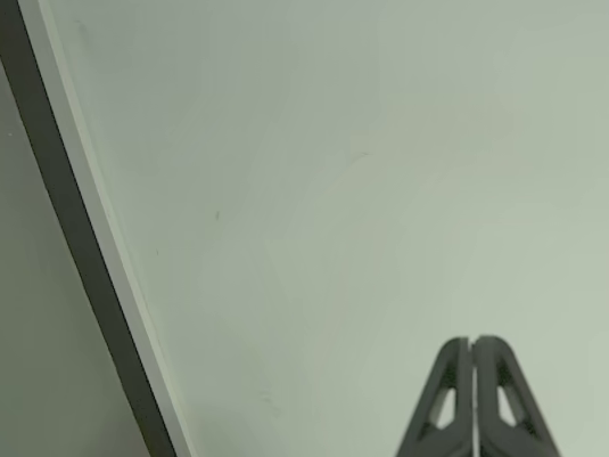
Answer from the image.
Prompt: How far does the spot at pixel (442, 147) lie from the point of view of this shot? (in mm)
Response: 613

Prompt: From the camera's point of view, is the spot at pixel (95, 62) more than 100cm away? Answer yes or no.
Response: No.

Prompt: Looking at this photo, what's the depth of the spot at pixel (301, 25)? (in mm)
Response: 610

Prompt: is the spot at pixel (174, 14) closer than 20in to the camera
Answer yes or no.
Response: No.

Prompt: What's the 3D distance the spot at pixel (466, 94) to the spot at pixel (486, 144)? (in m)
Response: 0.057

